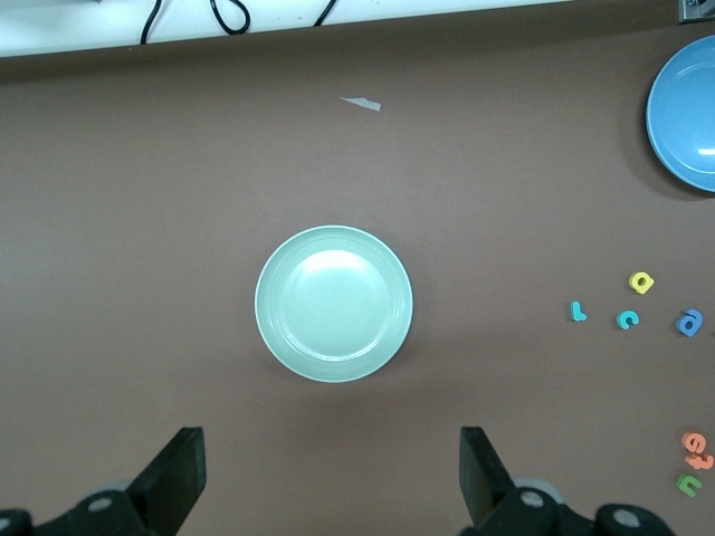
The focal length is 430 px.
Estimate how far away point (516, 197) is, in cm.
56.3
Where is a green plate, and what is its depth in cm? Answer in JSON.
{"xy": [333, 293], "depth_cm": 56.3}
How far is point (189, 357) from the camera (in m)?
0.573
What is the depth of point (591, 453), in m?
0.566
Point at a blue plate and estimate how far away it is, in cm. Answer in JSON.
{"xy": [682, 101], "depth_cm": 55.2}
